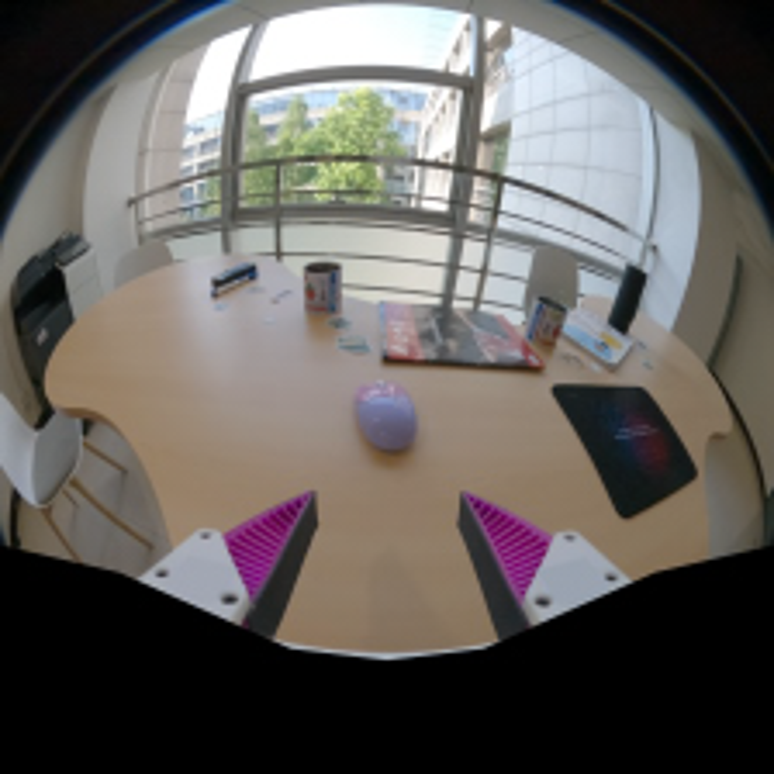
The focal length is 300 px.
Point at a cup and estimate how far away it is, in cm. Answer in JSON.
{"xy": [547, 319], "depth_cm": 49.8}
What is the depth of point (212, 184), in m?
1.451
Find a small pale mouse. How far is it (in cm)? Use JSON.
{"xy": [385, 409], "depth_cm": 31.2}
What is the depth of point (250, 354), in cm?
43.0
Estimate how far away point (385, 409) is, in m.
0.312
